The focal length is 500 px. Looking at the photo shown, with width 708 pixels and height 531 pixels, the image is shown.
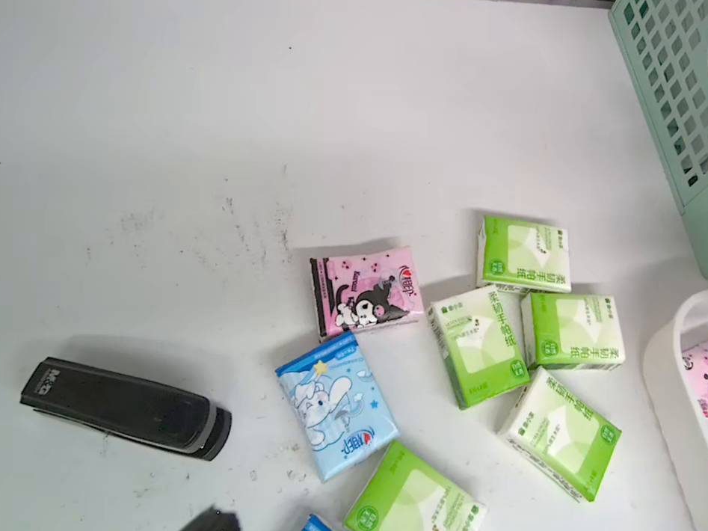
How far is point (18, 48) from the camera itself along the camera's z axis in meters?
0.47

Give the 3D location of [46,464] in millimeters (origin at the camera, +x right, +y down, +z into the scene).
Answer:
(-169, 107, 353)

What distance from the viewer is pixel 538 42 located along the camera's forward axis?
511mm

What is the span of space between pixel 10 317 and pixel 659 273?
19.12 inches

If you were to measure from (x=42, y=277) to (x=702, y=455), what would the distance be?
1.499ft

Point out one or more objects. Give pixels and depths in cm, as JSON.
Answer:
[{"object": "black stapler", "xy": [125, 410], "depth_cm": 32.5}]

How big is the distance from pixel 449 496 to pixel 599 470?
0.11 meters

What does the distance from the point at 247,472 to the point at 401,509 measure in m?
0.10

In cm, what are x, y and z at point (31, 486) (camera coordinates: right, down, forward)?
(-17.4, 11.7, 34.9)

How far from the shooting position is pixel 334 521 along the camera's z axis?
341 mm

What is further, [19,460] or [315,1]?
[315,1]

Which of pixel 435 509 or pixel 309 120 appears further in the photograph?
pixel 309 120

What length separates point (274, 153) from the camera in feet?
1.45

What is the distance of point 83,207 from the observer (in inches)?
16.42

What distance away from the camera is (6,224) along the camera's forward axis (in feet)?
1.35

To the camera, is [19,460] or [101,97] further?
[101,97]

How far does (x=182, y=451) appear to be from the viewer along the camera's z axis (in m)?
0.32

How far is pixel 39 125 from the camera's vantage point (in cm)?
44.2
